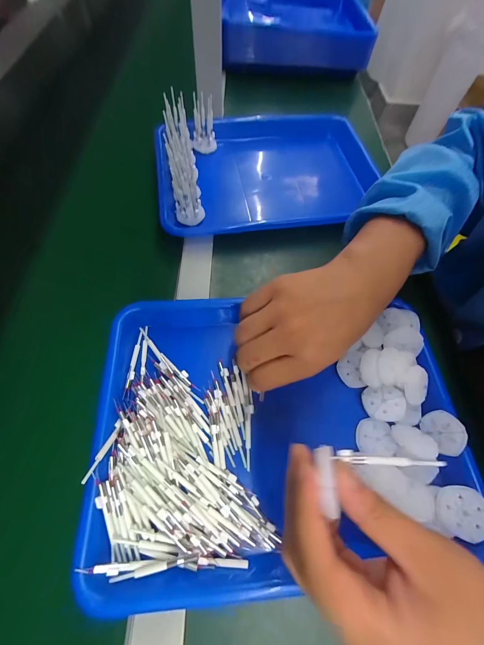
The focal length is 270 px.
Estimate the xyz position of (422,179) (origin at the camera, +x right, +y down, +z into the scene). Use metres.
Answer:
(0.177, -0.141, 0.263)

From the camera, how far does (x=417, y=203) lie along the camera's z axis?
239 millimetres

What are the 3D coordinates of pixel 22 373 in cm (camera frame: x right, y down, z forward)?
(-62.9, 14.7, 76.8)

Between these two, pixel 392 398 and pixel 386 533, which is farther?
pixel 392 398

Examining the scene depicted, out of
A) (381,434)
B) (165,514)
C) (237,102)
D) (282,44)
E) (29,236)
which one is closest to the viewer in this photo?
(165,514)

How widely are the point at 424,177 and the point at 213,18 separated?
690 millimetres

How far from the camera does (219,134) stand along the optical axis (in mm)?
444

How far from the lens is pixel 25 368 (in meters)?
0.782

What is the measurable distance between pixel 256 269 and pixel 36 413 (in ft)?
2.379

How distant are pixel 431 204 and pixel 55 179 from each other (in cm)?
239.4

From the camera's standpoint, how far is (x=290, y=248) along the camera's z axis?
36.6 cm

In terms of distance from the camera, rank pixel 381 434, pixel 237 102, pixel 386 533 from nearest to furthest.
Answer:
pixel 386 533
pixel 381 434
pixel 237 102

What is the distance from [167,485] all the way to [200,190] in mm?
368

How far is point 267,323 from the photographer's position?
0.227 m

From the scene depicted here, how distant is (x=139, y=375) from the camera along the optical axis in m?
0.270

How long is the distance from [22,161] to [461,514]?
2495mm

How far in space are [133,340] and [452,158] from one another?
0.368 m

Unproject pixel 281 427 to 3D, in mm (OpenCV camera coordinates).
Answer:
(41, 108, 276)

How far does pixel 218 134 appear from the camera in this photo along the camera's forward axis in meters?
0.444

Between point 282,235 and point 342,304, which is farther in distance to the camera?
point 282,235

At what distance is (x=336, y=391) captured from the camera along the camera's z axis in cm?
28.2

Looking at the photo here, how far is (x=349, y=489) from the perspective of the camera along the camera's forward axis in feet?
0.496

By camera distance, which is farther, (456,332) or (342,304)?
(456,332)
